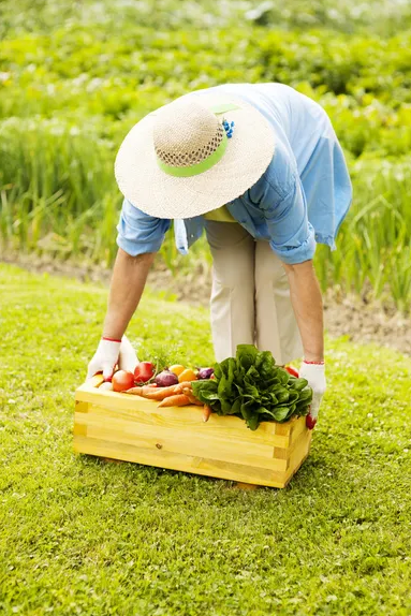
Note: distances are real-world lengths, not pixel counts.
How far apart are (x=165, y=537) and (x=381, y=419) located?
3.98 ft

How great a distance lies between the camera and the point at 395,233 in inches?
178

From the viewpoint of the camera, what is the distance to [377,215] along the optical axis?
439cm

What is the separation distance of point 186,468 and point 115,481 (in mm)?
245

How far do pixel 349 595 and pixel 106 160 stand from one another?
3431 millimetres

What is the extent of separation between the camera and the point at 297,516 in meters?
2.68

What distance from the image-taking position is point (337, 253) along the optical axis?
437cm

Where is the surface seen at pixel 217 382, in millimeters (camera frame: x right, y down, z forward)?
(40, 250, 2819)

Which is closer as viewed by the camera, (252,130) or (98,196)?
(252,130)

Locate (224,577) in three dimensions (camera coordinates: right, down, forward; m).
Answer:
(0.05, 0.77, 2.39)

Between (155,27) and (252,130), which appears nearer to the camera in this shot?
(252,130)

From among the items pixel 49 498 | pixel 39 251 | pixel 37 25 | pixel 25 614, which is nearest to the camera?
pixel 25 614

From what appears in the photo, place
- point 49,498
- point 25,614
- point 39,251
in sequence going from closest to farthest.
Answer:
point 25,614 → point 49,498 → point 39,251

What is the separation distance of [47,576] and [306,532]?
793mm

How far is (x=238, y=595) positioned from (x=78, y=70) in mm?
6638

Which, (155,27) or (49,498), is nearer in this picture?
(49,498)

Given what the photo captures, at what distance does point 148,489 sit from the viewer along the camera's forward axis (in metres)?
2.81

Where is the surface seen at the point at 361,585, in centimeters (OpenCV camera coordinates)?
(44, 78, 236)

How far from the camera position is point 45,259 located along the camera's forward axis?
5206 millimetres

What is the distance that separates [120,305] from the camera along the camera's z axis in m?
2.94

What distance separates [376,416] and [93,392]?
3.97ft

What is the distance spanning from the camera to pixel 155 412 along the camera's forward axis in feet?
9.42

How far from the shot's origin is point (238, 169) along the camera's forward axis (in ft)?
7.93
